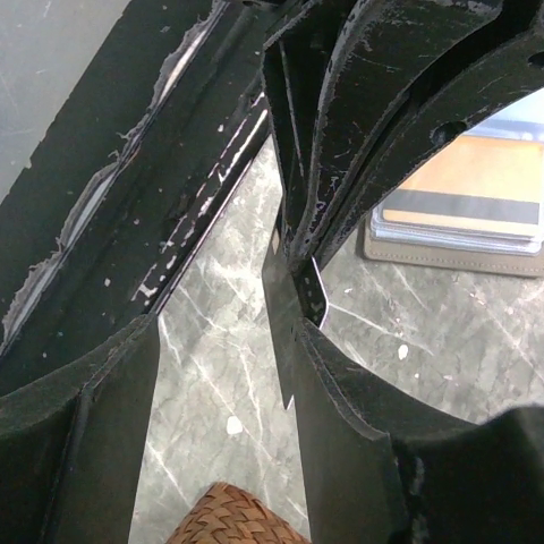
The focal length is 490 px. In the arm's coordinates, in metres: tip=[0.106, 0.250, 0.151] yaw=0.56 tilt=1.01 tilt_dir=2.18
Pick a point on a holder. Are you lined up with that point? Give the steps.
Holder: pixel (465, 215)
Going straight down, the gripper lands at: (252, 334)
Gap right in the picture: about 0.121 m
Gap up in the picture: about 0.066 m
Picture right, in the arm's axes = (cos(yaw), sin(yaw)) = (cos(0.56), sin(0.56)) = (0.847, 0.531)
Picture up, in the arm's axes = (-sin(yaw), cos(yaw)) = (-0.531, 0.847)
Move = gap right * picture right + gap up * picture up = 0.121 * (0.847, 0.531) + 0.066 * (-0.531, 0.847) = (0.067, 0.120) m
Goal = tip + move = (0.106, 0.250) + (0.067, 0.120) = (0.173, 0.370) m
Length of the move = sqrt(0.067^2 + 0.120^2) = 0.137 m
Lined up (within 0.02 m)? 0.137 >= 0.02, so no
